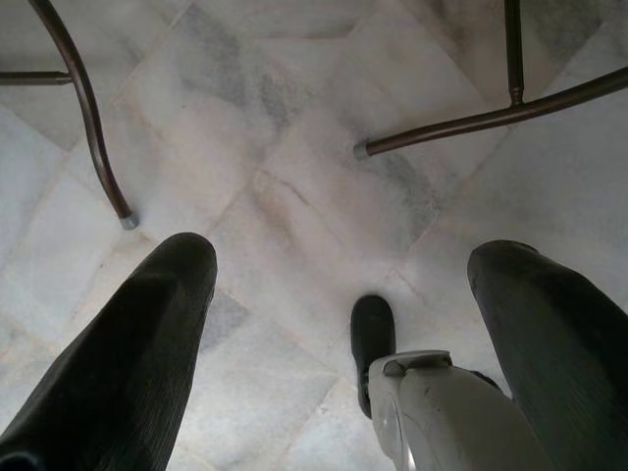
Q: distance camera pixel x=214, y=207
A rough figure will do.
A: 0.65 metres
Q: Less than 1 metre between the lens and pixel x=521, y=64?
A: yes
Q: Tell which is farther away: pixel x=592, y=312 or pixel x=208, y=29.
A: pixel x=208, y=29
